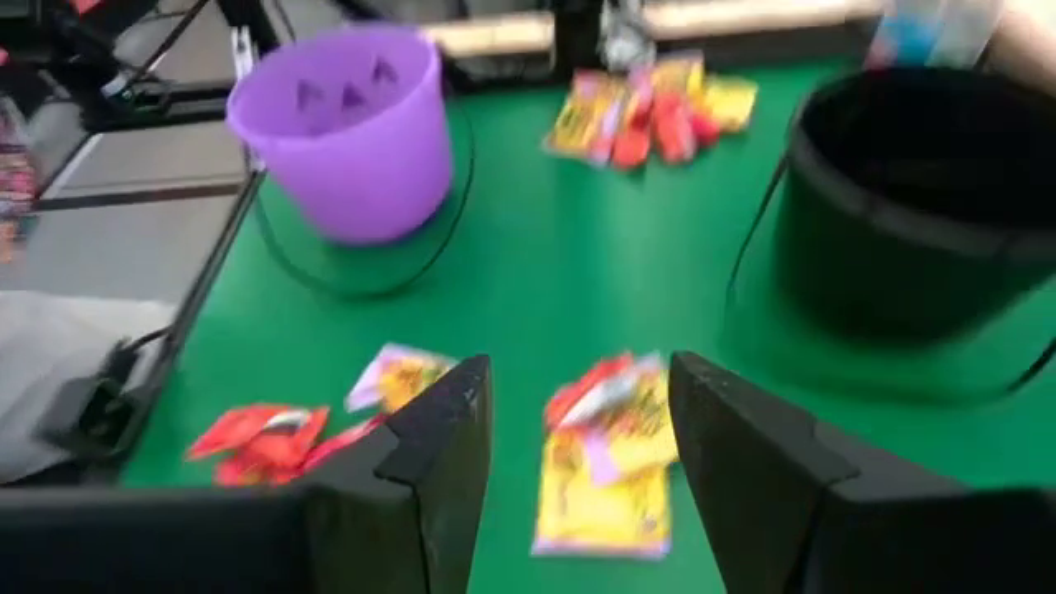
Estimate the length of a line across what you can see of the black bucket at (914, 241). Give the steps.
Physical size ≈ 18.6 cm
Edges: (915, 68), (915, 340)
Size in pixels = 340 − 68 = 272 px
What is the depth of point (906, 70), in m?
0.363
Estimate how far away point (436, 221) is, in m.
0.508
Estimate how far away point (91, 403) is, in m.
0.365
